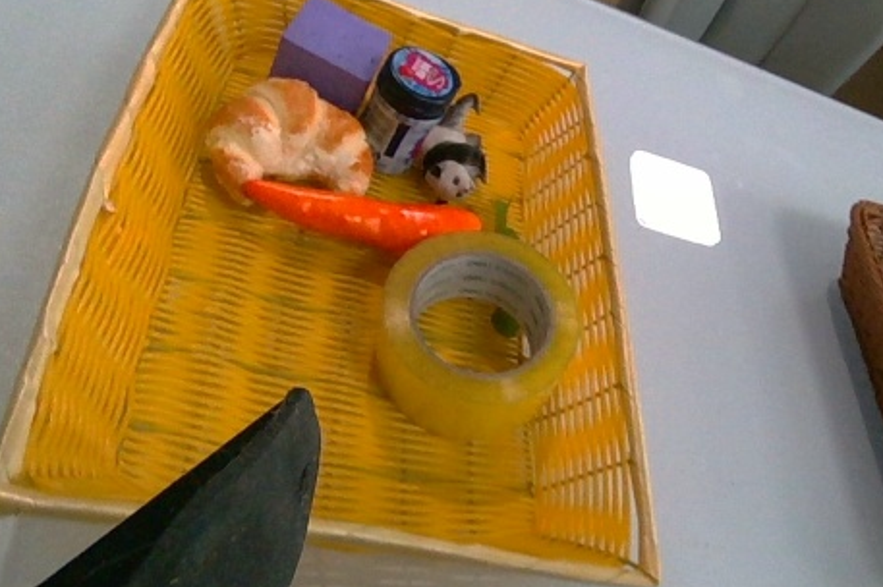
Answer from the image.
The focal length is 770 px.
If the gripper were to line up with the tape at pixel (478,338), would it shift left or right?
left
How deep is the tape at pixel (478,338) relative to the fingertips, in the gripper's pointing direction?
30.9 cm
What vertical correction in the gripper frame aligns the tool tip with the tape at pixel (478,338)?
down: 20.9 cm
